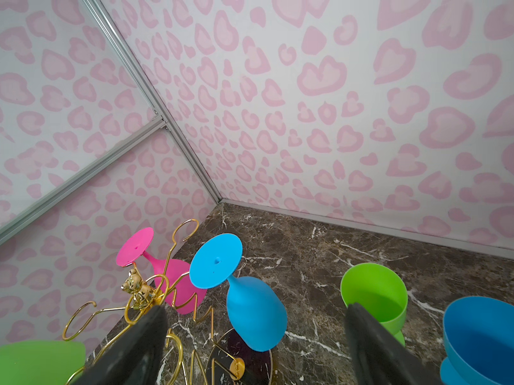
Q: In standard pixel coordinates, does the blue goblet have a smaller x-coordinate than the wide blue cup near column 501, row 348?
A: yes
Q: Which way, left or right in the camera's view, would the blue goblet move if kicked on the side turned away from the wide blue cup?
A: right
